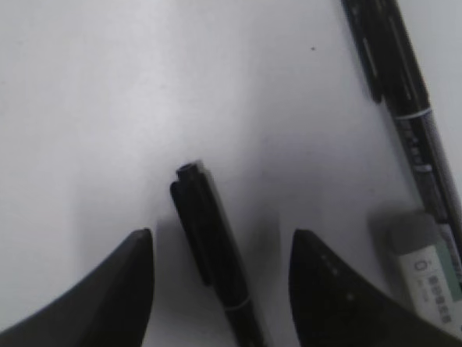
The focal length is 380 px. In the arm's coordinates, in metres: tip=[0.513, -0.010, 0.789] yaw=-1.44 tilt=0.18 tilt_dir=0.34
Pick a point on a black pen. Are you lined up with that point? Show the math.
Black pen: pixel (210, 247)
Spot straight below the gripper: (220, 246)
Gap right in the picture ~ -0.003 m
Gap up in the picture ~ -0.001 m
Picture right, in the arm's axes = (cos(yaw), sin(yaw)) = (cos(-1.44), sin(-1.44)) = (0.130, -0.991)
Picture up, in the arm's axes = (-sin(yaw), cos(yaw)) = (0.991, 0.130)
Move = gap right * picture right + gap up * picture up = -0.003 * (0.130, -0.991) + (-0.001) * (0.991, 0.130) = (-0.001, 0.003) m
Goal = tip + move = (0.513, -0.010) + (-0.001, 0.003) = (0.512, -0.007) m
Length of the move = sqrt((-0.001)**2 + 0.003**2) = 0.003 m
Lined up (within 0.02 m)? 0.003 < 0.02, so yes
